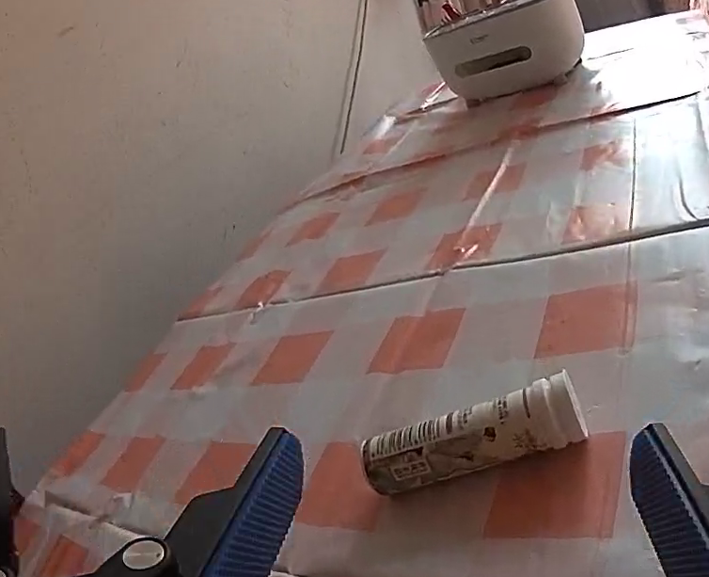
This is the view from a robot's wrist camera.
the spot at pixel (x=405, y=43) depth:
1.46m.
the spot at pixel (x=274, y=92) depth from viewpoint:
1.06m.
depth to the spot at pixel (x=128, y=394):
0.54m.
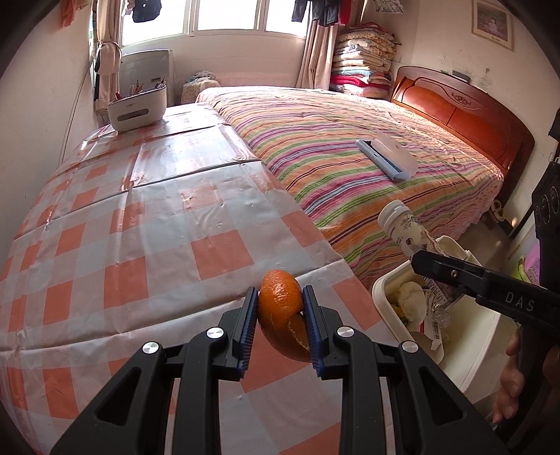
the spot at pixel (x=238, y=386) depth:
0.13m.
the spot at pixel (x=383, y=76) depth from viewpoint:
1.78m.
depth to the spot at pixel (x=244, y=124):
0.57m.
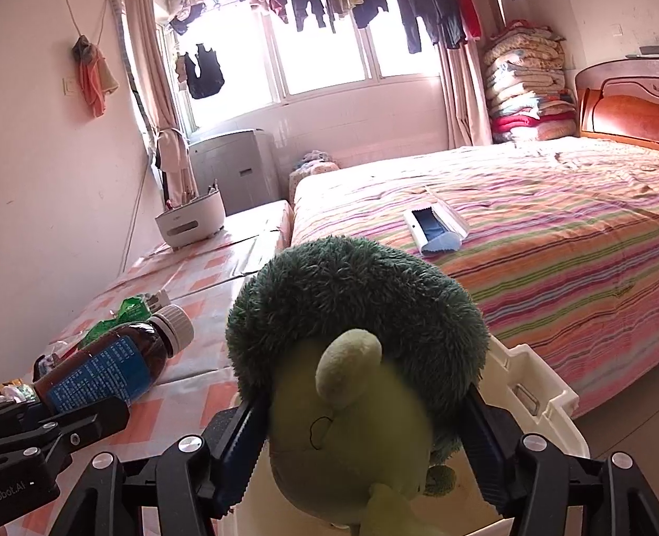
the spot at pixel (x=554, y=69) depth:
1.72m.
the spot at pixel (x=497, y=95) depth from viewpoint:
2.16m.
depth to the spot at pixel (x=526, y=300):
0.34m.
